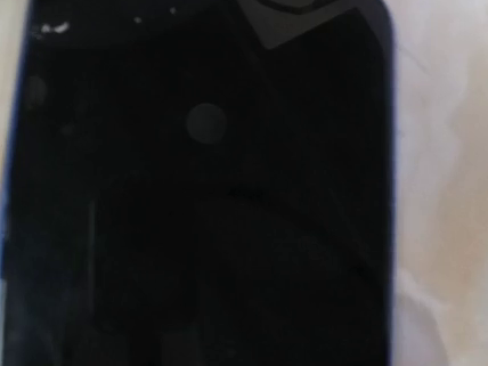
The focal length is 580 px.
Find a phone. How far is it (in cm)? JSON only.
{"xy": [197, 203], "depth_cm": 10.5}
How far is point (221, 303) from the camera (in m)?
0.102
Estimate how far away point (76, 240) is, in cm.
10.1
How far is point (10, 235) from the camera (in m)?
0.100
